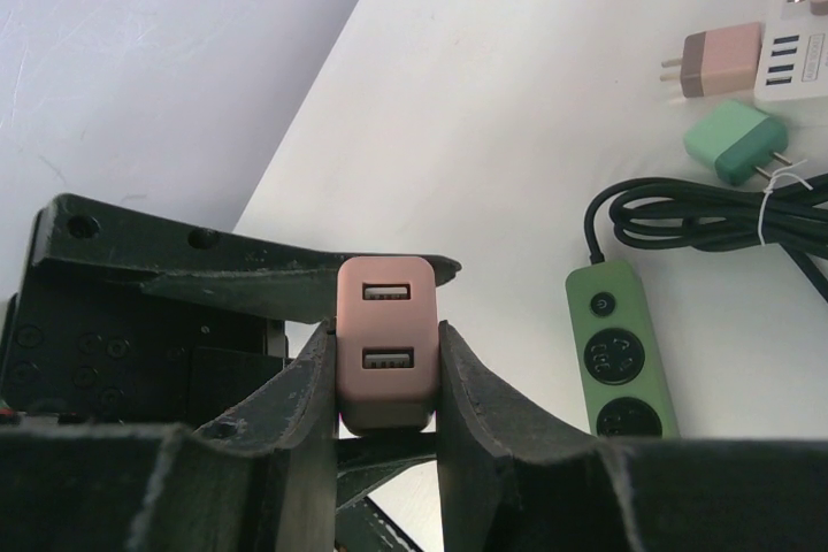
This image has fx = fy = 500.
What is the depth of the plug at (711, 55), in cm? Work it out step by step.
Actual size ≈ 4.7 cm
Endpoints: (707, 31), (718, 94)
Size in pixels = √((718 − 707)² + (94 − 31)²) = 64 px
Distance from the camera = focal length × actual size ÷ size in pixels = 500 × 4.7 ÷ 64 = 36.7 cm
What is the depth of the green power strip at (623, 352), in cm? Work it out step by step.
Actual size ≈ 4.7 cm
Endpoints: (578, 361), (656, 346)
Size in pixels = √((656 − 578)² + (361 − 346)²) = 79 px
Distance from the camera = focal length × actual size ÷ size in pixels = 500 × 4.7 ÷ 79 = 29.7 cm
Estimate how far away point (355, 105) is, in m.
0.633
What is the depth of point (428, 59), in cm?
57.8
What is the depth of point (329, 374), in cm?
10.6
